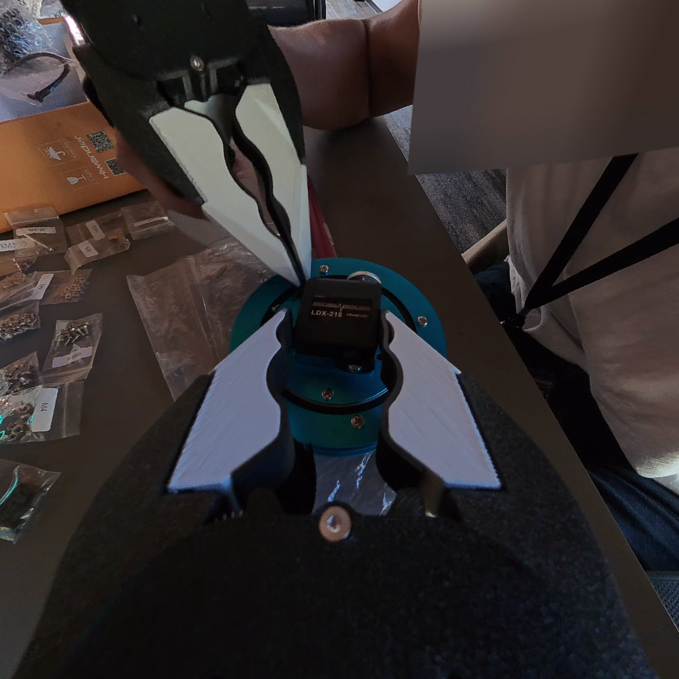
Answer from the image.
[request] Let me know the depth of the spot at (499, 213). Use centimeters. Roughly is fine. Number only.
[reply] 153
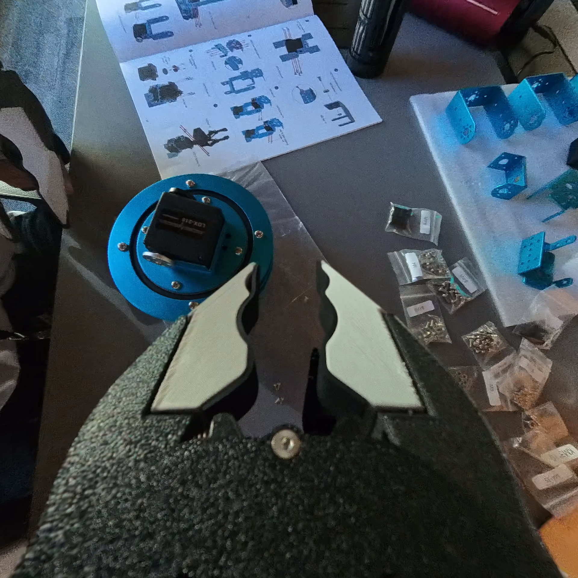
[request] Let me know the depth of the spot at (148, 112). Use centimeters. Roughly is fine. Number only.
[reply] 30
